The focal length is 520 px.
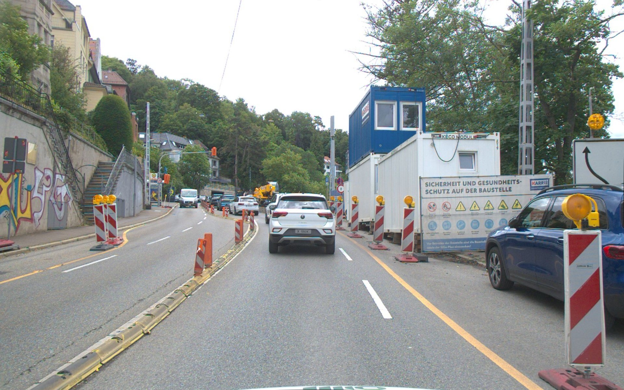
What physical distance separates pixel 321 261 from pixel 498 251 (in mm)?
4455

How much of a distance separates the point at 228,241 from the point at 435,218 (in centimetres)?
694

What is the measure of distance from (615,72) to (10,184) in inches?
882

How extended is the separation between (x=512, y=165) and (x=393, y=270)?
9.70m

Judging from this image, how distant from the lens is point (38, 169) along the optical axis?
1940cm

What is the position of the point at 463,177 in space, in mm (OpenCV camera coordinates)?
(4226, -402, 15094)

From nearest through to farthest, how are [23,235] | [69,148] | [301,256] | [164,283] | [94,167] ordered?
[164,283], [301,256], [23,235], [69,148], [94,167]

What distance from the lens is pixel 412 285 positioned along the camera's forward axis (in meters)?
9.25

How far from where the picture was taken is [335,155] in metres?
52.0

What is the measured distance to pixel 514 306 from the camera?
294 inches

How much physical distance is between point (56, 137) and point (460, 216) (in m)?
16.5

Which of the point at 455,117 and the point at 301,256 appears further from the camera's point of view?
the point at 455,117

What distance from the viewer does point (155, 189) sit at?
60.0 m

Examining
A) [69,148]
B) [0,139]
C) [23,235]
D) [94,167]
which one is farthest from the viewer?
[94,167]

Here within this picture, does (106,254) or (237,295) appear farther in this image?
(106,254)

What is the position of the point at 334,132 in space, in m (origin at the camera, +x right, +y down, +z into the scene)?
(1.74, -5.55, 51.70)

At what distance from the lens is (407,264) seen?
12.6m

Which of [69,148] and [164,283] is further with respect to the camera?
[69,148]

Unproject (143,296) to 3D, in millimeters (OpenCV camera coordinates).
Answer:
(-2682, 1540, 8104)

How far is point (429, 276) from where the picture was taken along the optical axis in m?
10.4

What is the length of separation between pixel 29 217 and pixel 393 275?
14.4 meters

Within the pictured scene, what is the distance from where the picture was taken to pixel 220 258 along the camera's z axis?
11.8 m

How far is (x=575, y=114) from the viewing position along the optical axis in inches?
755
